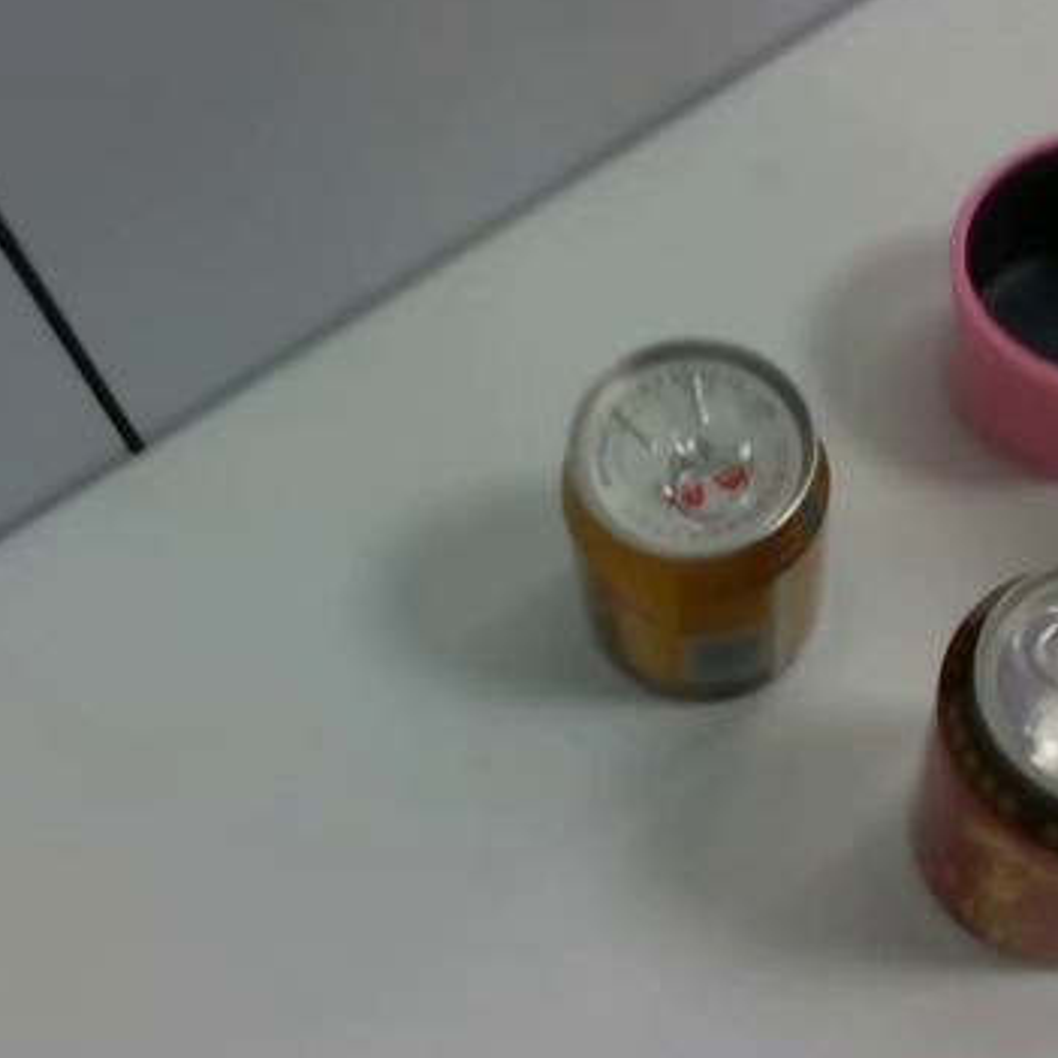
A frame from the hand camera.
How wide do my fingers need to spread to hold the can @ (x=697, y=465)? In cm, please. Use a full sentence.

For the can @ (x=697, y=465), the width is 5.7 cm.

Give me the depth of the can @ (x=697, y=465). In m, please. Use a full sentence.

Relative to the camera, the can @ (x=697, y=465) sits at a depth of 0.411 m.

